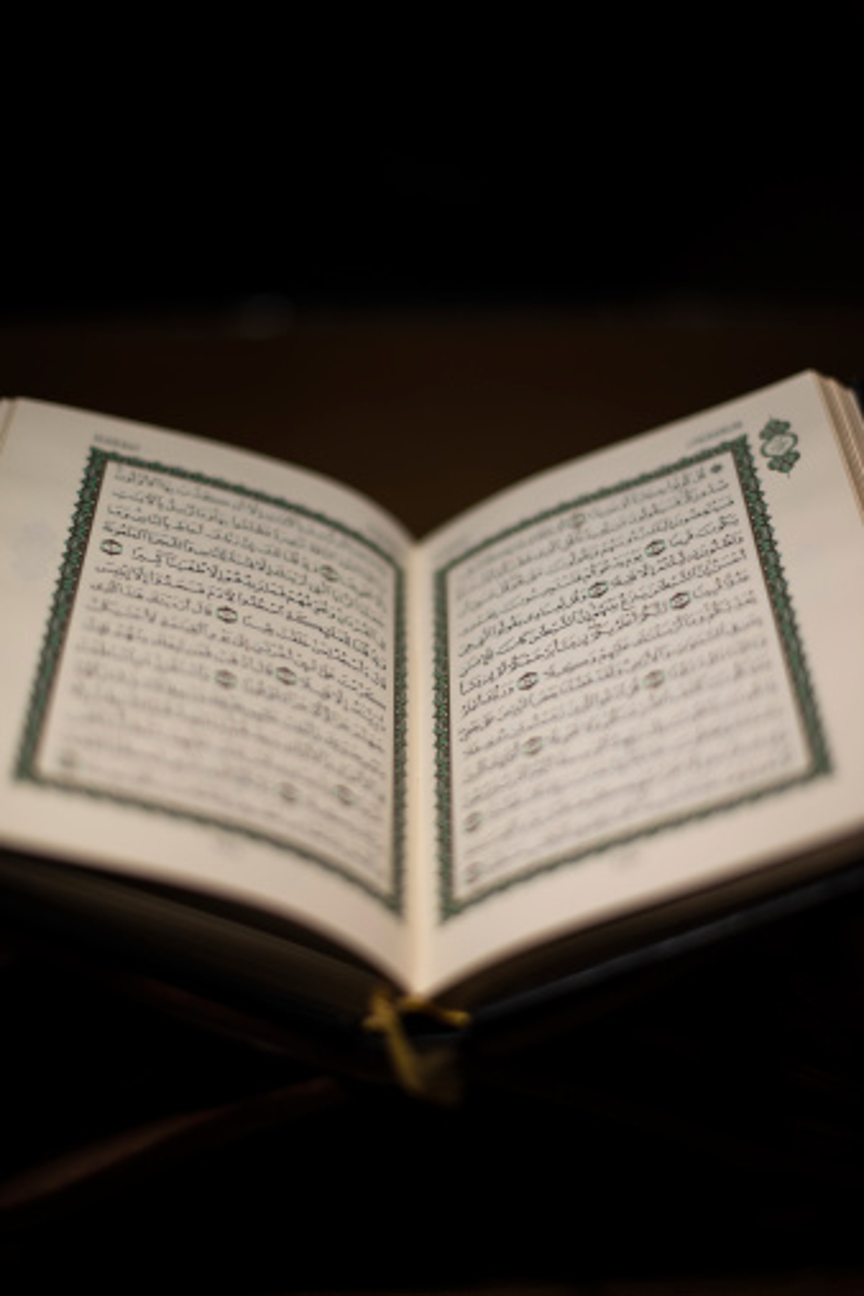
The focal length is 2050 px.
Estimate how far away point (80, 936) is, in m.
0.603
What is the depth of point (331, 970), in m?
0.609
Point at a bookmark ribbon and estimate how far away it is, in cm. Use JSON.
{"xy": [412, 1059], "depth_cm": 61.0}
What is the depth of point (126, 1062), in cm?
64.4
